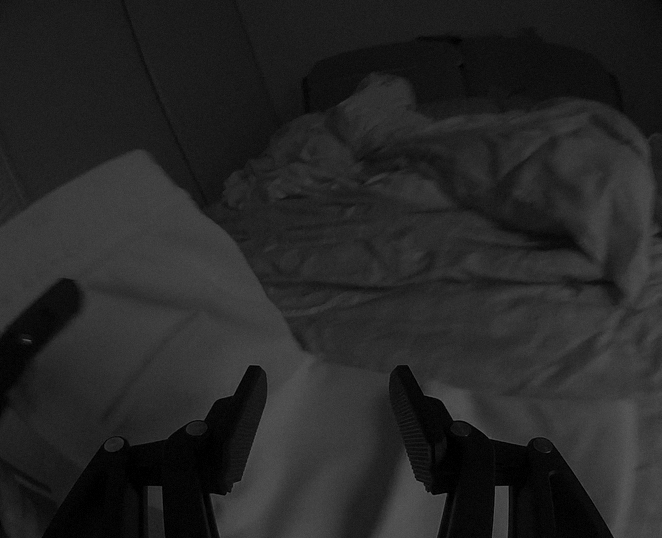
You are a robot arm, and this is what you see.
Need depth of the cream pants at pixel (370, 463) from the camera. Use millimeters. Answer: 232
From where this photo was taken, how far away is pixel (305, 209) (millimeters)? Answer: 651
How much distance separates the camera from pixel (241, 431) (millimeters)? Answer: 77
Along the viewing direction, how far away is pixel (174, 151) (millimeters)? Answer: 1327
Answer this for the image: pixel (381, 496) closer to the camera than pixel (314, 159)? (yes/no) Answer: yes
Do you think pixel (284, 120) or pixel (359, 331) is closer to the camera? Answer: pixel (359, 331)
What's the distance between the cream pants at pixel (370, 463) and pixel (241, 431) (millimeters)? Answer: 215
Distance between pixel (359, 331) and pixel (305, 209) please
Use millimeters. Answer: 368
